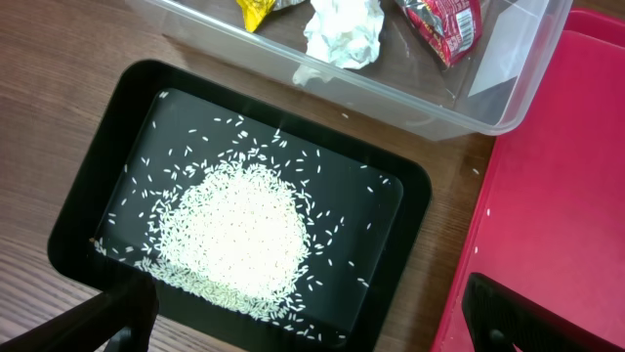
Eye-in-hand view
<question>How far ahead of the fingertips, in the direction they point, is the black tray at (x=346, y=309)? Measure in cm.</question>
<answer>13.2</answer>
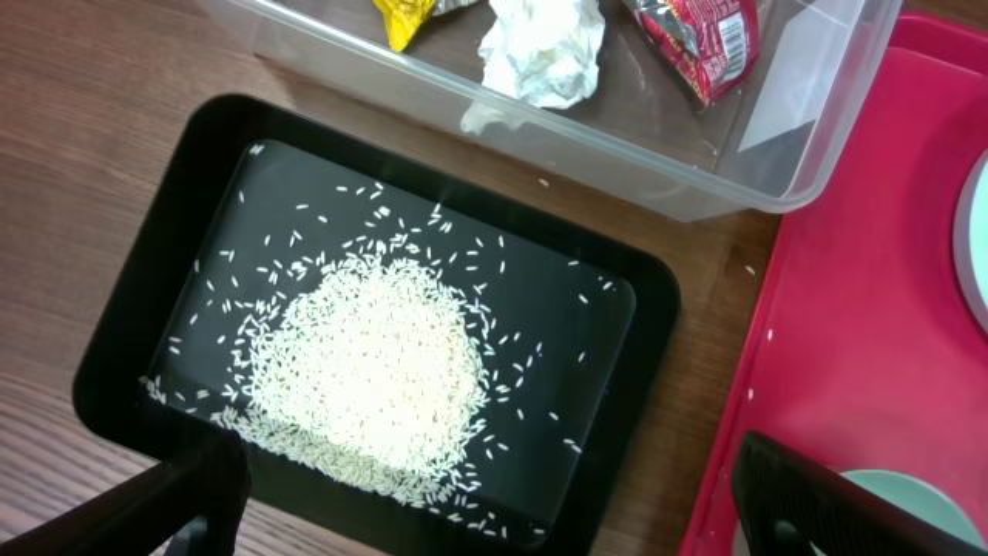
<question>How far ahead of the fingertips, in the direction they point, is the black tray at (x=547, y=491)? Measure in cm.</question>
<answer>13.1</answer>
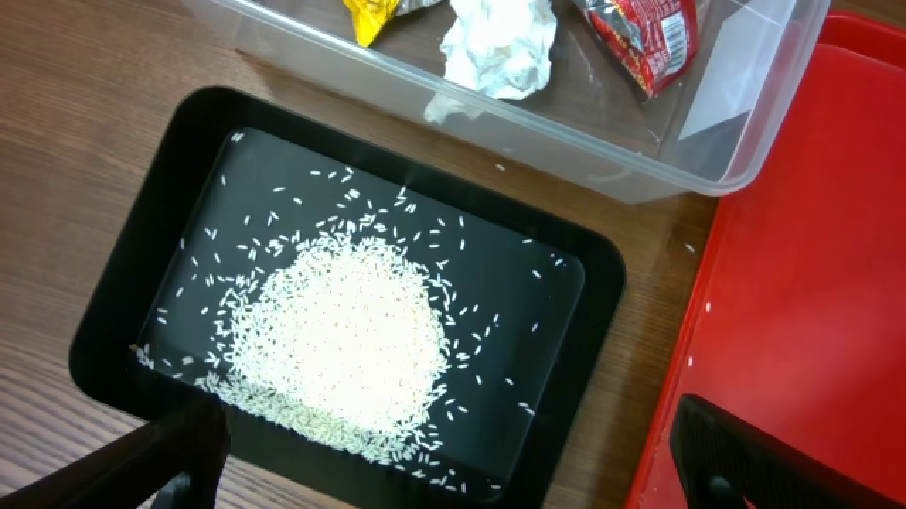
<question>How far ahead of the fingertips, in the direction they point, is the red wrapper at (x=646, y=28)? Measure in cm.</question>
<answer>21.1</answer>
